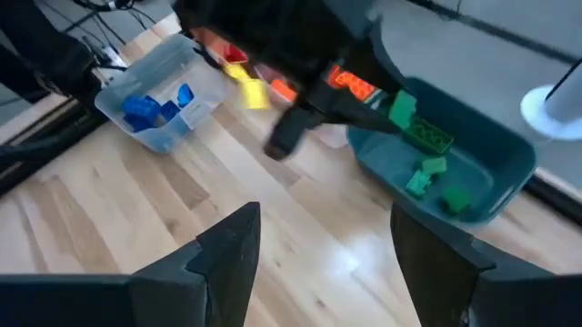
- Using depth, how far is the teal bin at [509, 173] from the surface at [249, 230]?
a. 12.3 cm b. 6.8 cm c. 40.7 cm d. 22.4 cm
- c
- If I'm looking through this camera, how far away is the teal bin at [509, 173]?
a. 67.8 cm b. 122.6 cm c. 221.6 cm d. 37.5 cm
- d
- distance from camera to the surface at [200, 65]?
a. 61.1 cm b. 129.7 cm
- a
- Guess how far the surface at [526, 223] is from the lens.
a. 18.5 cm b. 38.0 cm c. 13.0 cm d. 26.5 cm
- b
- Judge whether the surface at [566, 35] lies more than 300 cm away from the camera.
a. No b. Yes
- a
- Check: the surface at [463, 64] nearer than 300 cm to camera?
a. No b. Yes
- b
